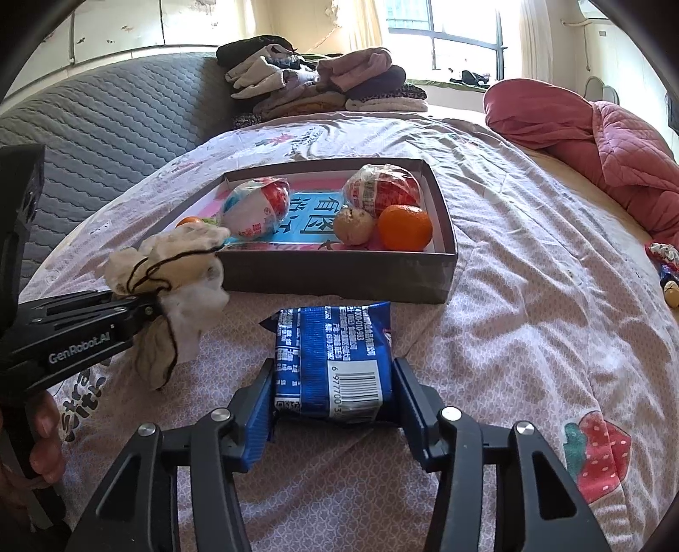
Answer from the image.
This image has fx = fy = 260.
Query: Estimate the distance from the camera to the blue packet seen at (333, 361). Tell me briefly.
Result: Roughly 4 in from the viewpoint.
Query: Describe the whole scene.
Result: A black gripper is working over a bed covered with a pale patterned sheet, with its jaws around a small wrapped packet. Beyond it is a shallow open box holding a few round items, and another hand-held gripper is at the left. Folded clothes, a pink quilt and a bright window are in the background.
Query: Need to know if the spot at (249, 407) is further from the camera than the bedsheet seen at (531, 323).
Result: no
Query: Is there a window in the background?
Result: Yes, there is.
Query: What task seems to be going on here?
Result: A gripper seems to be picking up a packaged item, perhaps to put it in the open box.
